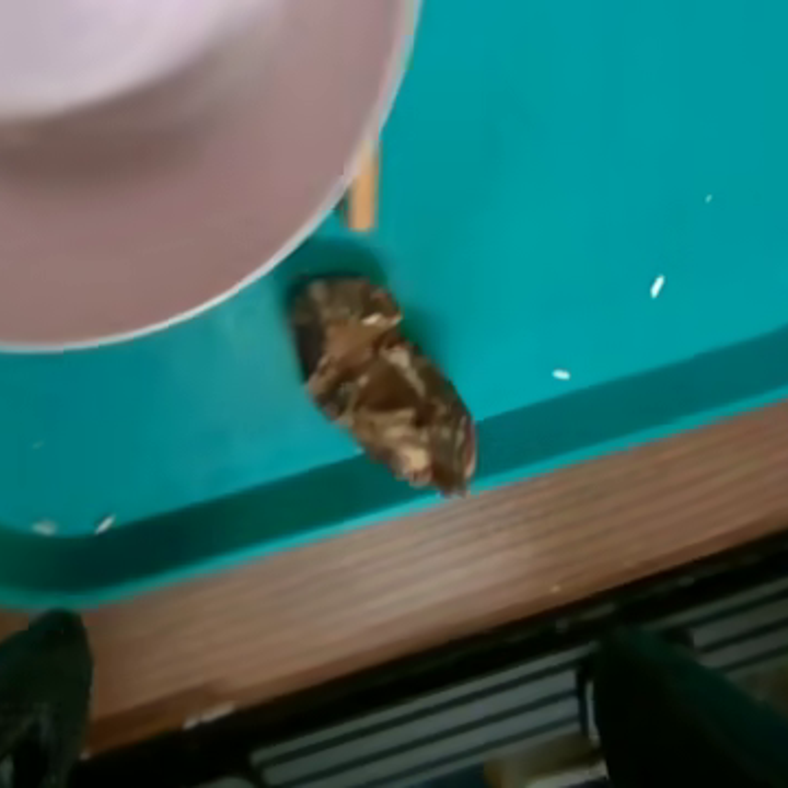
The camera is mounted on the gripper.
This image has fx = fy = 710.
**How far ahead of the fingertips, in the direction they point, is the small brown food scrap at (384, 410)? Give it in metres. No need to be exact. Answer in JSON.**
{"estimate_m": 0.08}

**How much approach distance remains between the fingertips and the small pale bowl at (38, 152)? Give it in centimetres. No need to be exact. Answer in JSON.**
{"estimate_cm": 8}

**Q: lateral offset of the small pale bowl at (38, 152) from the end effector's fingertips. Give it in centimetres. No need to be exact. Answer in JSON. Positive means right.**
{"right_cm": -6}

